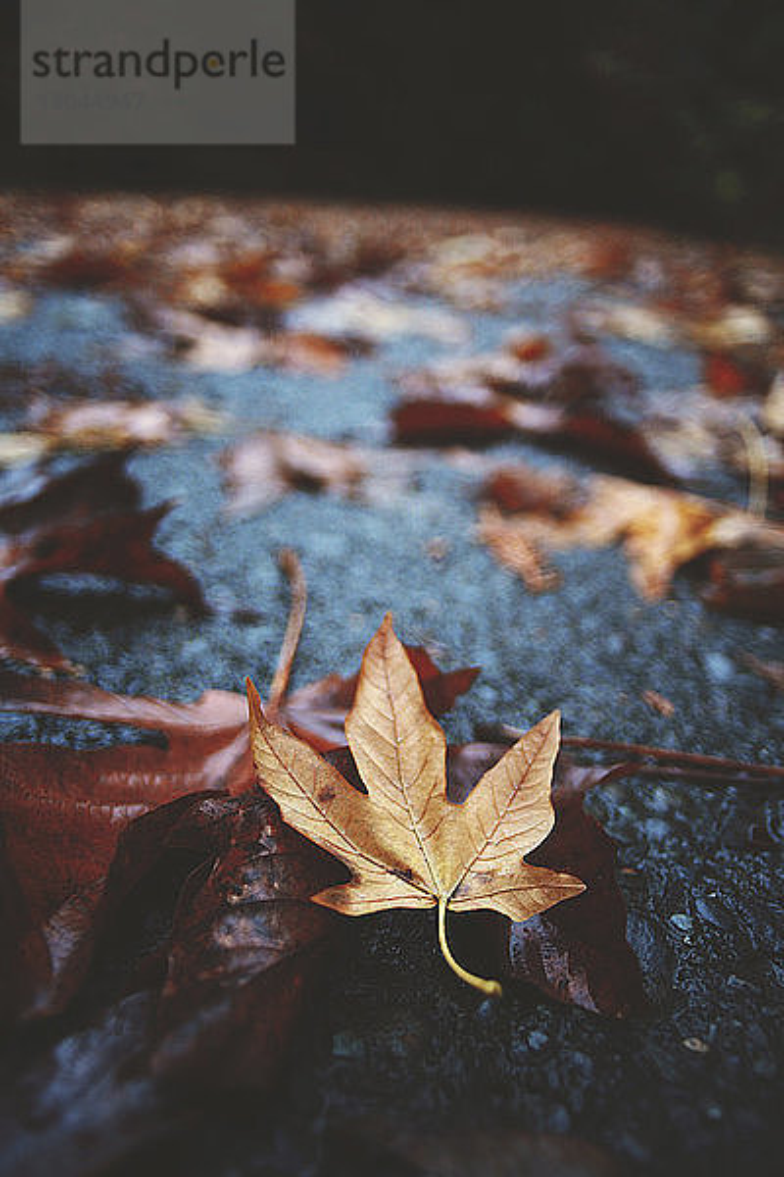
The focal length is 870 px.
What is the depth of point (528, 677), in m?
0.30
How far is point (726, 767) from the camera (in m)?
0.26
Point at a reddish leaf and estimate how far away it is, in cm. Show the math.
Location: (534, 405)
Edge pixels: (408, 393), (645, 414)
Apparent size = √((645 − 408)² + (414 − 393)²) = 238 px
Real size ≈ 13.3 cm
Distance = focal length × real size ÷ apparent size = 870 × 13.3 ÷ 238 = 48.6 cm
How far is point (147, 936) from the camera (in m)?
0.20
